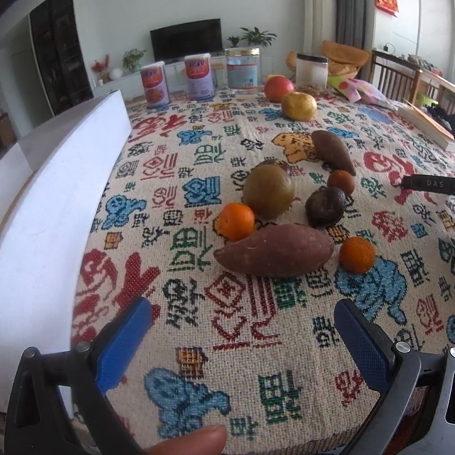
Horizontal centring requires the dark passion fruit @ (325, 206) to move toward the left.
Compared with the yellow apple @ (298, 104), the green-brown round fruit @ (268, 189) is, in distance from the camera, closer.
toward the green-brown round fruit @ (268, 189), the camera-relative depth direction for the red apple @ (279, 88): closer
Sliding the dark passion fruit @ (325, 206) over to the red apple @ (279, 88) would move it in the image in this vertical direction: up.
